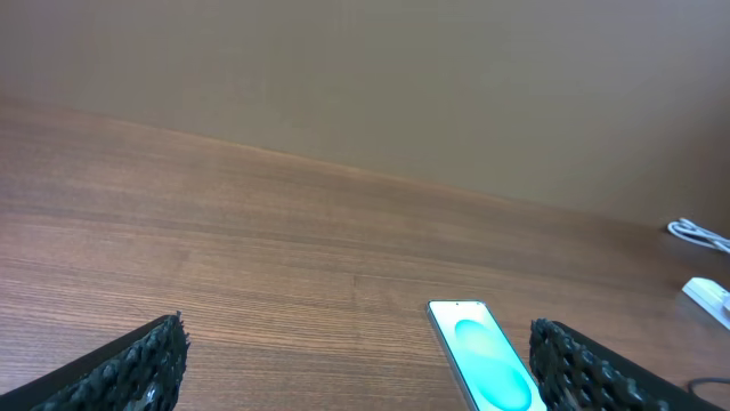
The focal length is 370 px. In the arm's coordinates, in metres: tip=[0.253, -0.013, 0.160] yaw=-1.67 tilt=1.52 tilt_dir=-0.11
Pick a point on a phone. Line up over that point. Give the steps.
Phone: at (497, 384)
Going straight down, the gripper lands: below the image
Gap right in the image ≈ 0.162 m
Gap up in the image ≈ 0.133 m
Image right, in the arm's axes = (cos(yaw), sin(yaw)) = (cos(-1.67), sin(-1.67)) = (-0.099, -0.995)
Image up, in the arm's axes = (-sin(yaw), cos(yaw)) = (0.995, -0.099)
Move = gap right × image right + gap up × image up = 0.162 × (-0.099, -0.995) + 0.133 × (0.995, -0.099) = (0.116, -0.174) m
Target = tip + move = (0.253, -0.013) + (0.116, -0.174) = (0.369, -0.187) m
Length of the move = √(0.116² + (-0.174)²) = 0.209 m
Already lined up (within 0.02 m)? 0.209 ≥ 0.02, so no
